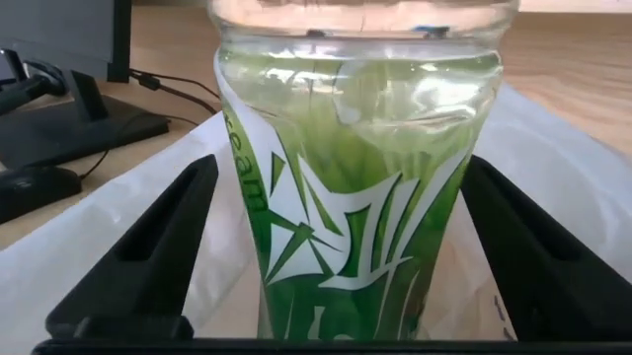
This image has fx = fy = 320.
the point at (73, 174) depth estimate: 27.3 centimeters
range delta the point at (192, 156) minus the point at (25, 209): 6.5 centimeters
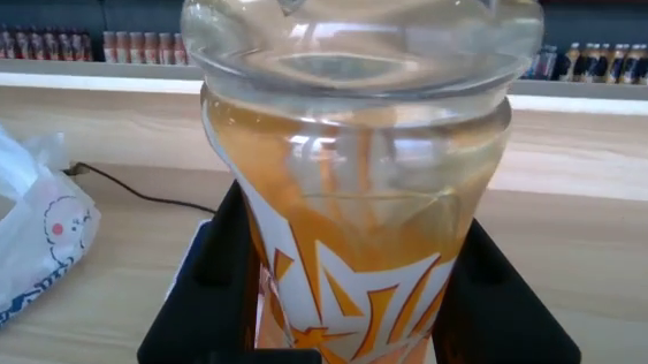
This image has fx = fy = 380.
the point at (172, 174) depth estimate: 55.6 centimeters
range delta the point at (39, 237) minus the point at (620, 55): -137.3 centimeters
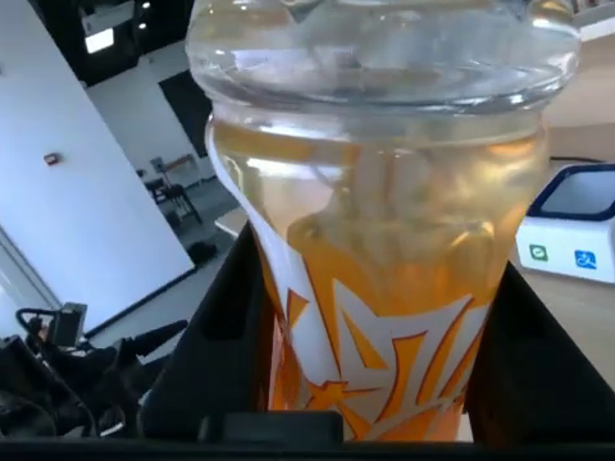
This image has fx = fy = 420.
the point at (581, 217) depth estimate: 31.6 centimeters
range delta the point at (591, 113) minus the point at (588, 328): 31.8 centimeters
